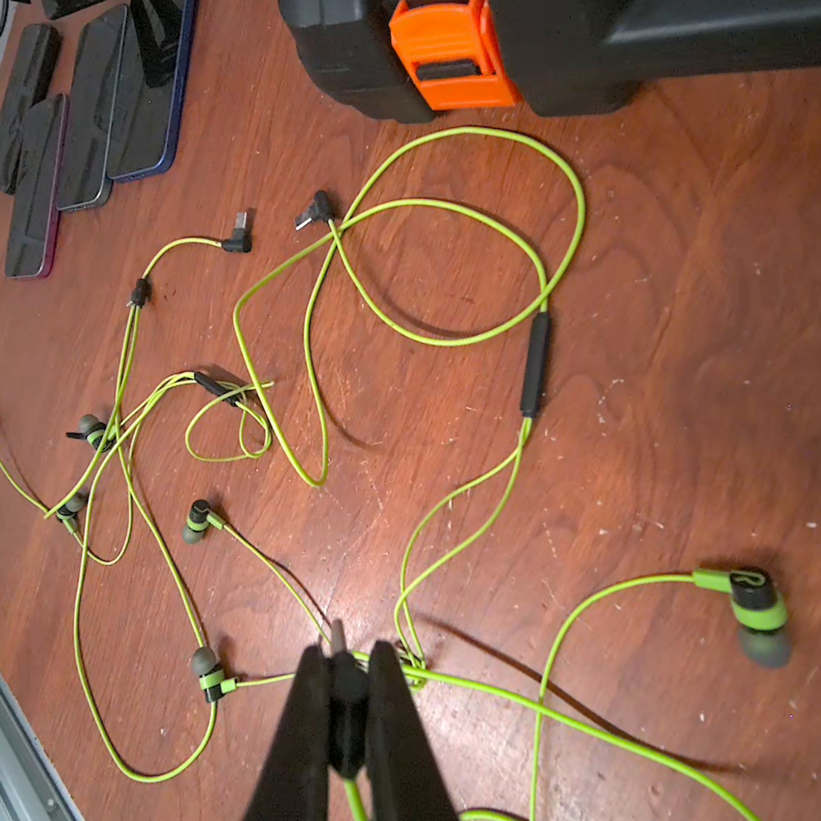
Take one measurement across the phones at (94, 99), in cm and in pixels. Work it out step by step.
Physical size ≈ 14.3 cm
Edges: (83, 209), (104, 14)
Apparent size = sqrt((104 - 83)^2 + (209 - 14)^2) = 196 px
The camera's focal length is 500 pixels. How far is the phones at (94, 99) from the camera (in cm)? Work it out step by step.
Distance = focal length * physical size / apparent size = 500 * 14.3 / 196 = 36.5 cm
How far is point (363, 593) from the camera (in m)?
0.216
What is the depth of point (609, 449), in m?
0.172
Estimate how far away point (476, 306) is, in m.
0.204
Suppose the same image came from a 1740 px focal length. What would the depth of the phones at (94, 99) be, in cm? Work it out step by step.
Distance = focal length * physical size / apparent size = 1740 * 14.3 / 196 = 126.9 cm
